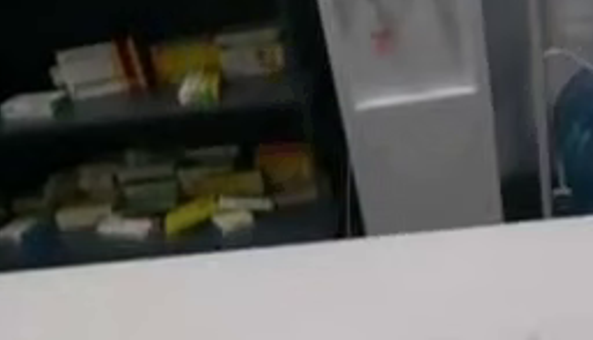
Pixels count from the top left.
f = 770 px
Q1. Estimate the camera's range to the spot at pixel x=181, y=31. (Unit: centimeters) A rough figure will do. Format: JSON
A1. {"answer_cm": 187}

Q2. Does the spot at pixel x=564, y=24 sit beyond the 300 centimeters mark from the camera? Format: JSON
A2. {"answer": false}

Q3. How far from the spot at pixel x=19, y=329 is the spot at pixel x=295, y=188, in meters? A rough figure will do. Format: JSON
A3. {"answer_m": 1.44}

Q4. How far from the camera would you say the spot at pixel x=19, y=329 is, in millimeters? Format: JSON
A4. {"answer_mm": 483}

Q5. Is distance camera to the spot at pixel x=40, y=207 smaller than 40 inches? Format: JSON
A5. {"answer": false}

